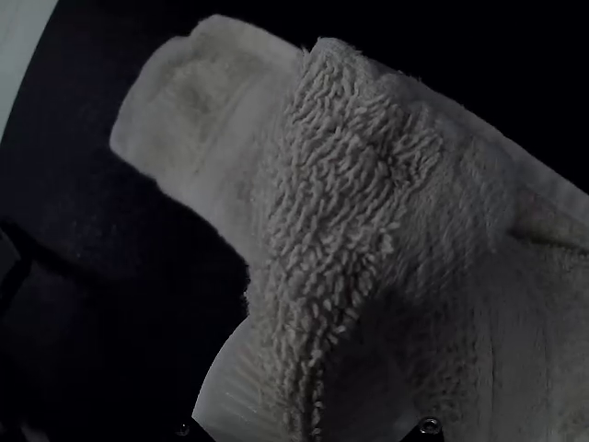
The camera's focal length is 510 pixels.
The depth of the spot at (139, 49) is 0.317 metres.
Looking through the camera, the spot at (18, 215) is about 0.404 metres away.
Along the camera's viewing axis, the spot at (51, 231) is 0.362 metres out.
